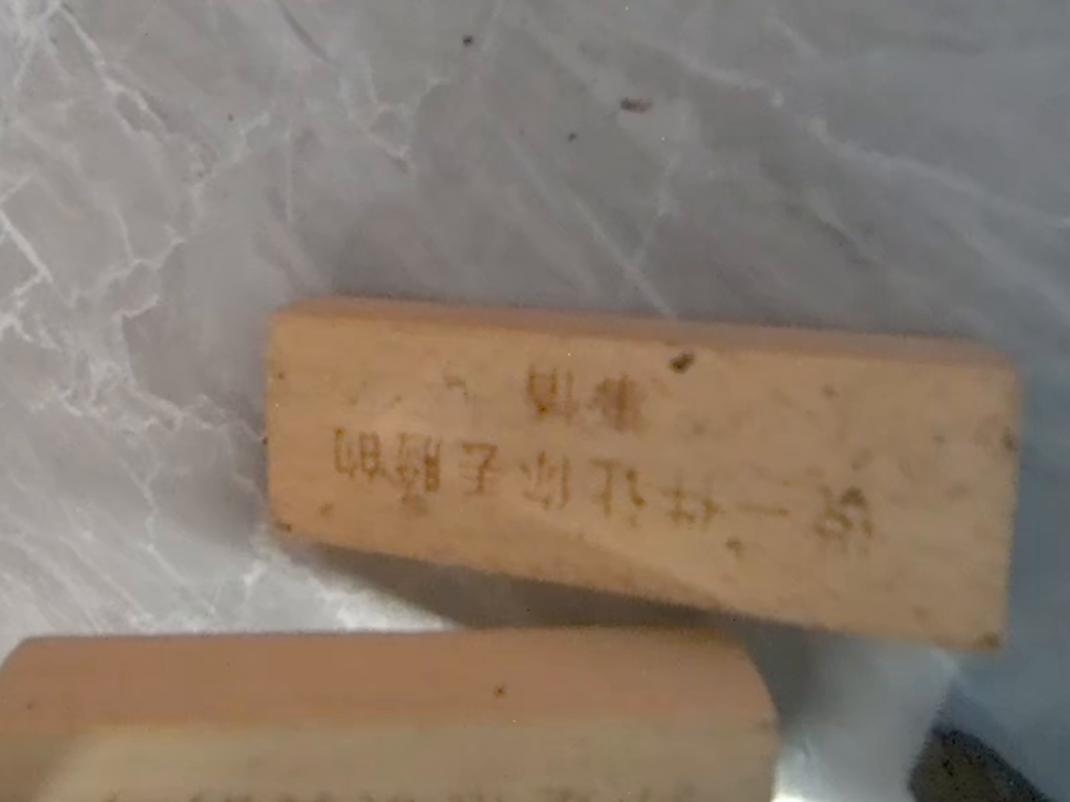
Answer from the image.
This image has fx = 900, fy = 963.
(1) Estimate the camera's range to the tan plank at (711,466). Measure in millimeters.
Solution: approximately 86 millimeters
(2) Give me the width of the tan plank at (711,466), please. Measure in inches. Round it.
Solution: approximately 1 inch
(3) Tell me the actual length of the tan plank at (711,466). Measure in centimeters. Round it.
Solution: approximately 7 centimeters
